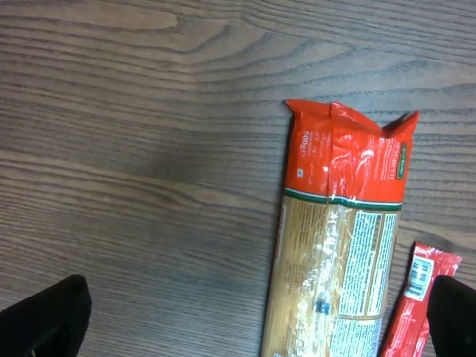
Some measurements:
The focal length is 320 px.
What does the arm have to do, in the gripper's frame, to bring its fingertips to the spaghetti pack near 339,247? 2.2 inches right, then 2.5 inches down, then 4.0 inches forward
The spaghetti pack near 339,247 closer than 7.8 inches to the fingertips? Yes
